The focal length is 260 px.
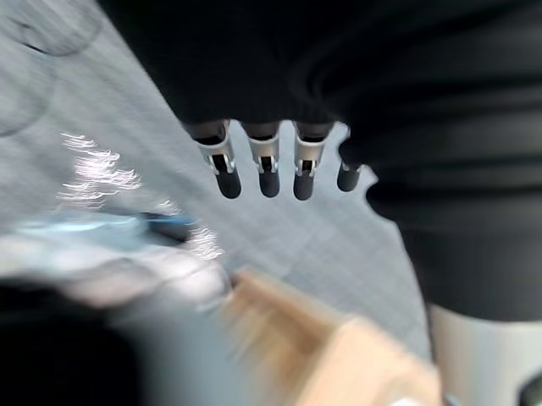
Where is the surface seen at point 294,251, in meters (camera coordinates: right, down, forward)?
(0.047, 0.119, 0.746)

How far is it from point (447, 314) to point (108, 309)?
4.82 inches

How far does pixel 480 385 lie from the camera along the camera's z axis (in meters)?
0.087

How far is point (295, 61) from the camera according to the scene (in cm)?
6.4

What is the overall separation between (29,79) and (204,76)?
749 mm

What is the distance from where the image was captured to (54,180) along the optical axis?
561 millimetres

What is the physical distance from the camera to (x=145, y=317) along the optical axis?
0.097 metres

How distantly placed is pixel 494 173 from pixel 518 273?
30mm

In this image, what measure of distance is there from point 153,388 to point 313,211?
2.297 ft

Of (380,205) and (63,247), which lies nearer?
(380,205)

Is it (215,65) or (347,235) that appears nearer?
(215,65)

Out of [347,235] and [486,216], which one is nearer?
[486,216]

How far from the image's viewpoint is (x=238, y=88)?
0.077 m

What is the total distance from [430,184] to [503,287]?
3.7cm

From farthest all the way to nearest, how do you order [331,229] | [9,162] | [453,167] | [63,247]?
[331,229] > [9,162] > [63,247] > [453,167]

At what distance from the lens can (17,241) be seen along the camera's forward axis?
5.64 inches

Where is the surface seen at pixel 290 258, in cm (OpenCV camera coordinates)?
(3.5, 13.8, 74.1)

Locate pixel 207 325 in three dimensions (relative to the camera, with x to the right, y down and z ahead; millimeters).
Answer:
(-29, 47, 105)

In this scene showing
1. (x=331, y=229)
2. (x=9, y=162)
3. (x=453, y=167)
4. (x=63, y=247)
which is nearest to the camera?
(x=453, y=167)

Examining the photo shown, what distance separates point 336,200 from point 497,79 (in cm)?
75.0

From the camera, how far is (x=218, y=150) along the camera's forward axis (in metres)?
0.140

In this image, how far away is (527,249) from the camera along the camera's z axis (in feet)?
0.211

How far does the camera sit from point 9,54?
0.541 meters
